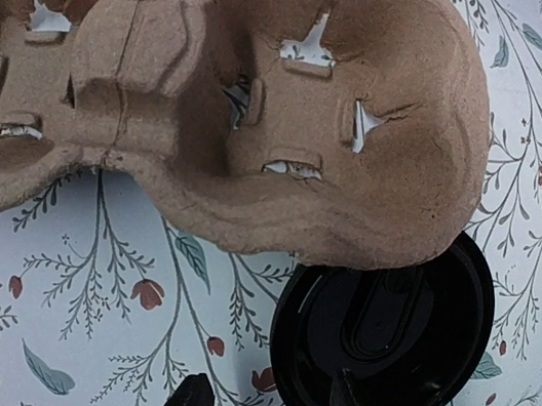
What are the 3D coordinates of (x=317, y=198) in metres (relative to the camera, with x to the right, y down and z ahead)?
(0.012, -0.001, 0.089)

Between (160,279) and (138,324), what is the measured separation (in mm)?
20

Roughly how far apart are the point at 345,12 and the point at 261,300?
10.9cm

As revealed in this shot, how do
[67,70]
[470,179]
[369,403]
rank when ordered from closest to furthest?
[369,403], [470,179], [67,70]

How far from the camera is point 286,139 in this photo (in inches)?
5.05

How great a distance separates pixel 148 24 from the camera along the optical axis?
0.080 m

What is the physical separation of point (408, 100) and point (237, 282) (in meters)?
0.089

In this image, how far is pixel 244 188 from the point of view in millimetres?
103

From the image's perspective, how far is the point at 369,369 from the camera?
0.127m

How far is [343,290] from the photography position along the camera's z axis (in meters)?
0.125

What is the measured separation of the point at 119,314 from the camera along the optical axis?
11.8 cm

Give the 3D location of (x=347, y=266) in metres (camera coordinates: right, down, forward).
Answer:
(0.020, 0.016, 0.087)

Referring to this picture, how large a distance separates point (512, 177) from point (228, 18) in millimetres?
152

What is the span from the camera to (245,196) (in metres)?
0.093

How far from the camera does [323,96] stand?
0.131m

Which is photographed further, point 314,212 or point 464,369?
point 464,369

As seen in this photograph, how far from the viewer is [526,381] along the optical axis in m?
0.149

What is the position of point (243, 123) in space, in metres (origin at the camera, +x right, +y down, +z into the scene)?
(-0.010, -0.029, 0.124)

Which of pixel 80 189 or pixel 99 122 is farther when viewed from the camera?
pixel 80 189

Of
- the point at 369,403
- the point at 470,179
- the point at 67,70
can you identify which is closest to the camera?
the point at 369,403

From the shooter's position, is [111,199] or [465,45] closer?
[465,45]

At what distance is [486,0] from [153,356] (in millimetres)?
247

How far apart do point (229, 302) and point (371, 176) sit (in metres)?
0.071
